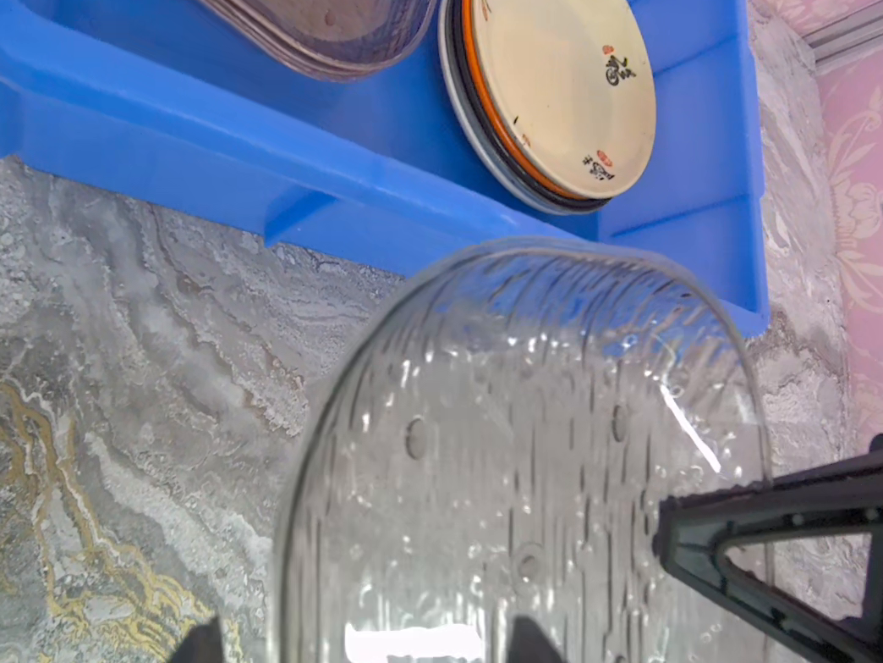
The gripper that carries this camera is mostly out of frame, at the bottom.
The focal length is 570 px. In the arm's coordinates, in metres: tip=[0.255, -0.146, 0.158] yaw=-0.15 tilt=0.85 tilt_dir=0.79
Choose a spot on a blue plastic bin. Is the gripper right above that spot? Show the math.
Blue plastic bin: at (132, 97)
Where the gripper would land: (148, 532)
Error right in the picture ≈ -0.034 m
Error up in the picture ≈ 0.106 m
Picture right, in the arm's axes = (cos(yaw), sin(yaw)) = (cos(-0.15), sin(-0.15)) = (0.989, -0.149)
Picture up, in the arm's axes = (-sin(yaw), cos(yaw)) = (0.149, 0.989)
Move = error right × picture right + error up × picture up = -0.034 × (0.989, -0.149) + 0.106 × (0.149, 0.989) = (-0.018, 0.110) m
Target = tip + move = (0.255, -0.146) + (-0.018, 0.110) = (0.237, -0.036) m
Distance to move = √((-0.018)² + 0.110²) = 0.111 m
Lined up (within 0.02 m)? 0.111 ≥ 0.02, so no
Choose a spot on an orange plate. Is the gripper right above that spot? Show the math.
Orange plate: at (476, 73)
Where the gripper would land: (148, 532)
Error right in the picture ≈ 0.135 m
Error up in the picture ≈ 0.200 m
Picture right, in the arm's axes = (cos(yaw), sin(yaw)) = (cos(-0.15), sin(-0.15)) = (0.989, -0.149)
Picture up, in the arm's axes = (-sin(yaw), cos(yaw)) = (0.149, 0.989)
Move = error right × picture right + error up × picture up = 0.135 × (0.989, -0.149) + 0.200 × (0.149, 0.989) = (0.163, 0.178) m
Target = tip + move = (0.255, -0.146) + (0.163, 0.178) = (0.418, 0.032) m
Distance to move = √(0.163² + 0.178²) = 0.241 m
Lined up (within 0.02 m)? 0.241 ≥ 0.02, so no
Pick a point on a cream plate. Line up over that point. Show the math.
Cream plate: at (561, 48)
Where the gripper would land: (148, 532)
Error right in the picture ≈ 0.214 m
Error up in the picture ≈ 0.248 m
Picture right, in the arm's axes = (cos(yaw), sin(yaw)) = (cos(-0.15), sin(-0.15)) = (0.989, -0.149)
Picture up, in the arm's axes = (-sin(yaw), cos(yaw)) = (0.149, 0.989)
Move = error right × picture right + error up × picture up = 0.214 × (0.989, -0.149) + 0.248 × (0.149, 0.989) = (0.249, 0.213) m
Target = tip + move = (0.255, -0.146) + (0.249, 0.213) = (0.504, 0.067) m
Distance to move = √(0.249² + 0.213²) = 0.328 m
Lined up to begin with (within 0.02 m)? 0.328 ≥ 0.02, so no
